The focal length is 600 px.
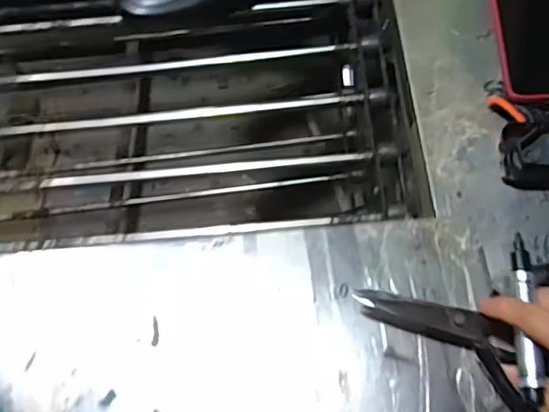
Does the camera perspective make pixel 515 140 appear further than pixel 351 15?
No

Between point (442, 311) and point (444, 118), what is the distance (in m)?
0.194

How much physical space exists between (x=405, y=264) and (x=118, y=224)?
2.832ft

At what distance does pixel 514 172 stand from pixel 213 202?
0.797 metres

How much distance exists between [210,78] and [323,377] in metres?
1.072

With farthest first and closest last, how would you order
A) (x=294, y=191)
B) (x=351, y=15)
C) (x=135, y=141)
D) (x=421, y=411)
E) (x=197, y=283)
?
(x=135, y=141)
(x=294, y=191)
(x=351, y=15)
(x=197, y=283)
(x=421, y=411)

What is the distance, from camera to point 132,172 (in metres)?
1.335

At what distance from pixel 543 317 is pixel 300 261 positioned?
0.187 m

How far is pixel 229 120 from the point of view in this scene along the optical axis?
4.439 feet

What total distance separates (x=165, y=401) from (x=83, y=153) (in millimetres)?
1016

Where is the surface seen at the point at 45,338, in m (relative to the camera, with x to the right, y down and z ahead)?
(-0.177, 0.103, 0.476)

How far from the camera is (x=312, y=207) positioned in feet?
3.776

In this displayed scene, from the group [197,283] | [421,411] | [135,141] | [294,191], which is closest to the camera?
[421,411]

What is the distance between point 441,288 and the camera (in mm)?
473

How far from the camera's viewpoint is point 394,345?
456 mm

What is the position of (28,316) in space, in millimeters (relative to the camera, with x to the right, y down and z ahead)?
(-194, 87, 485)

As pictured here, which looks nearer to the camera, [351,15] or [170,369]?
[170,369]

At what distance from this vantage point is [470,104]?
0.545 meters

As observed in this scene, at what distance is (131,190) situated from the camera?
1316 millimetres

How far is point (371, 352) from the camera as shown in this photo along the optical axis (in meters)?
0.456

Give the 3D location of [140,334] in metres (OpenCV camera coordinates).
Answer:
(-0.103, 0.100, 0.469)

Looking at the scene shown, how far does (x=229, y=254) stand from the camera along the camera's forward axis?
1.614 ft
